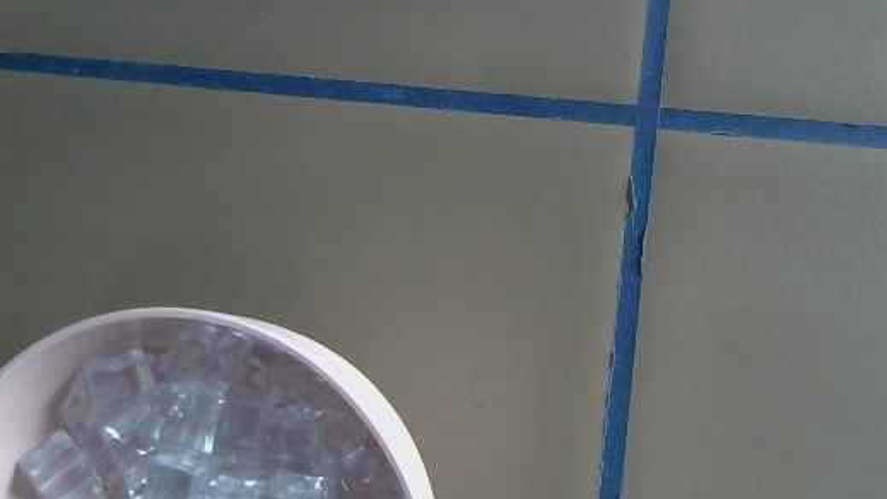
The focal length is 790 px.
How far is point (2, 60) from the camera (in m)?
0.412
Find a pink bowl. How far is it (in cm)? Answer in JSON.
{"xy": [23, 392], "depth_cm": 30.9}
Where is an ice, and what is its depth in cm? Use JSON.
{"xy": [57, 469], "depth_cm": 32.8}
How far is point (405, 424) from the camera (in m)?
0.369
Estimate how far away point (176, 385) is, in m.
0.323
